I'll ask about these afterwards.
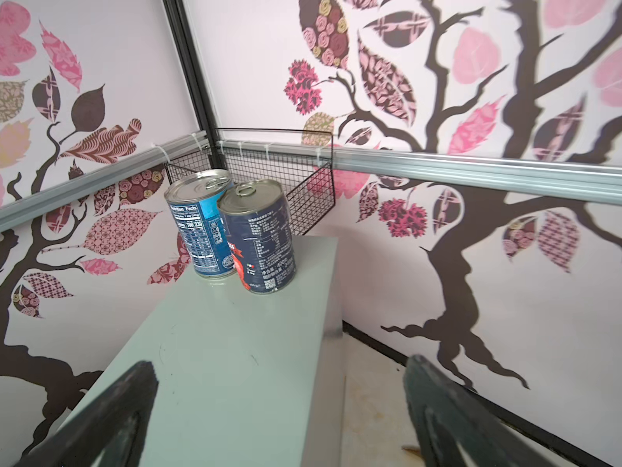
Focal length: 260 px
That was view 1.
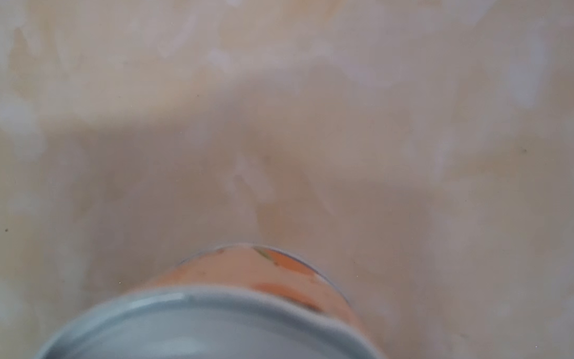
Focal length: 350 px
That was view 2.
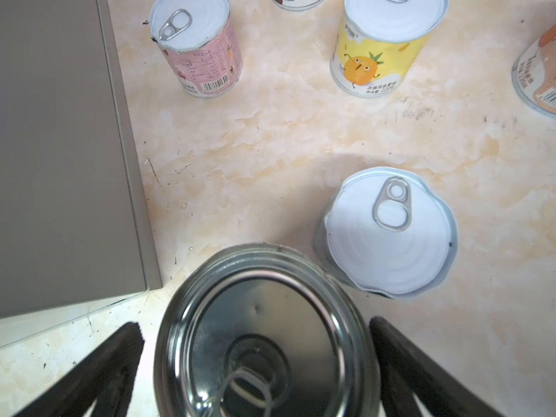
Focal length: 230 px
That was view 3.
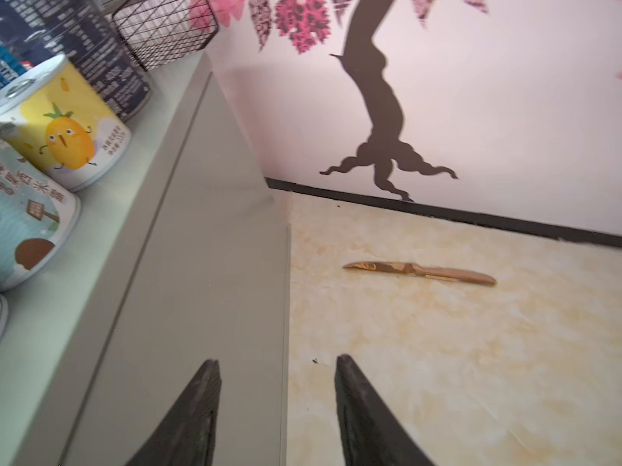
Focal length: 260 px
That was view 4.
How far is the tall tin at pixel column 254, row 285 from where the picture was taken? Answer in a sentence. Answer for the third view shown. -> That's 9.0 centimetres.
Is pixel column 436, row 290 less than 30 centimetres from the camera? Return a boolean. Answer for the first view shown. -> false
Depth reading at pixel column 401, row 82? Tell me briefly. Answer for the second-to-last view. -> Depth: 23.2 centimetres.
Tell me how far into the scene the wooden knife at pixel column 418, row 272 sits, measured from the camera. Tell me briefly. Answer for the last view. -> 45.4 centimetres from the camera.
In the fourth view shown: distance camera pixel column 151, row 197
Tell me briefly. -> Looks like 16.6 centimetres.
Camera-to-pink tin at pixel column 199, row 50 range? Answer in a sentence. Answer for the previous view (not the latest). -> It's roughly 19.2 centimetres from the lens.
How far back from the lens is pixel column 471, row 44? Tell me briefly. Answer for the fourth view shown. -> About 33.3 centimetres from the camera.
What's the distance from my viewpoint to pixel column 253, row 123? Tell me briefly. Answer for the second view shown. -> Roughly 10.8 centimetres from the viewpoint.
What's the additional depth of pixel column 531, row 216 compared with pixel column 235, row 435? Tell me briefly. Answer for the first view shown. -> Estimated 19.4 centimetres.
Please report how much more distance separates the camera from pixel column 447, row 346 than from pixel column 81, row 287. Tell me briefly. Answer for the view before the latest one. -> Just about 6.5 centimetres.
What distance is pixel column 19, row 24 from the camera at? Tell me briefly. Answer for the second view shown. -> Looks like 10.6 centimetres.
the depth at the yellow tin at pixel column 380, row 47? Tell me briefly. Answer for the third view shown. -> 18.3 centimetres or so.
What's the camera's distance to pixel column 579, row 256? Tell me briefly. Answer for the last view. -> Depth: 42.4 centimetres.
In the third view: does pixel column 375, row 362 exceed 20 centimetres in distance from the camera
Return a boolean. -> false
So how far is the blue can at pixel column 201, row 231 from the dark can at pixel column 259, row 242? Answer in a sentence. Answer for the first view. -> The distance is about 8.1 centimetres.
